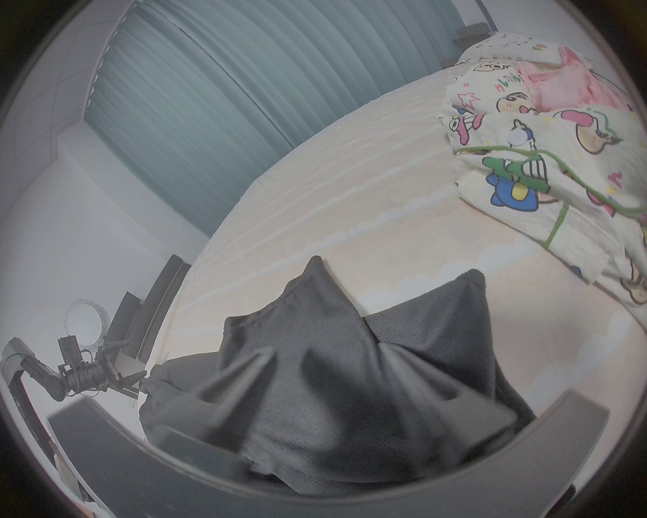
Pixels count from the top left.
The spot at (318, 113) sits 41.4 inches from the camera.
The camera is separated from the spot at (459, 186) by 4.3 inches.
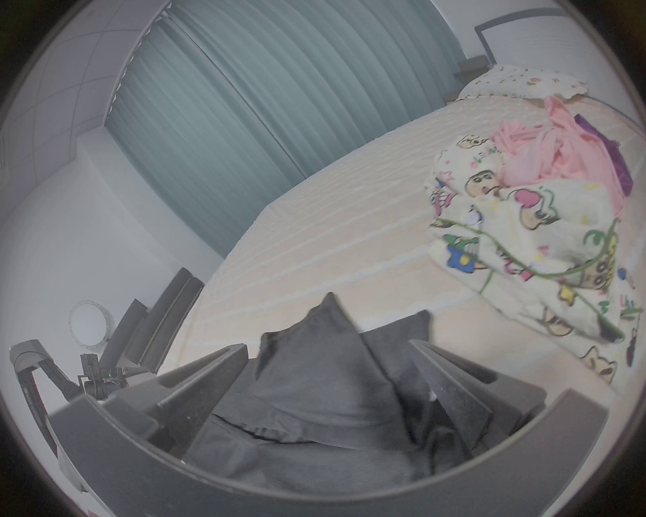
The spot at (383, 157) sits 21.9 inches from the camera.
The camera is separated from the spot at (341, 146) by 48.9 inches.
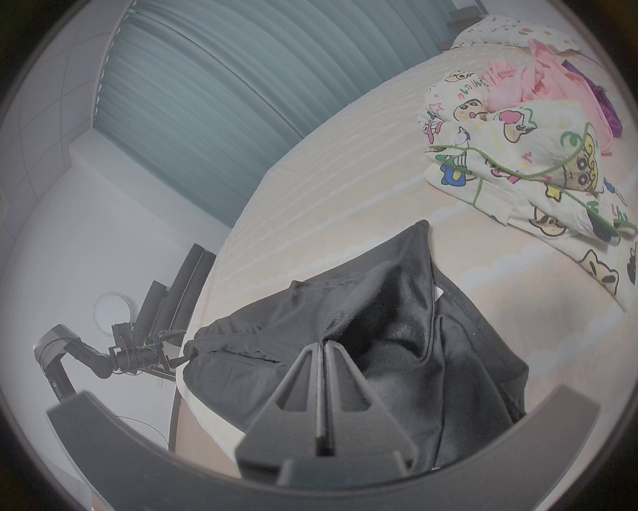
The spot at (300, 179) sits 20.4 inches from the camera.
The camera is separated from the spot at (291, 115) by 45.6 inches.
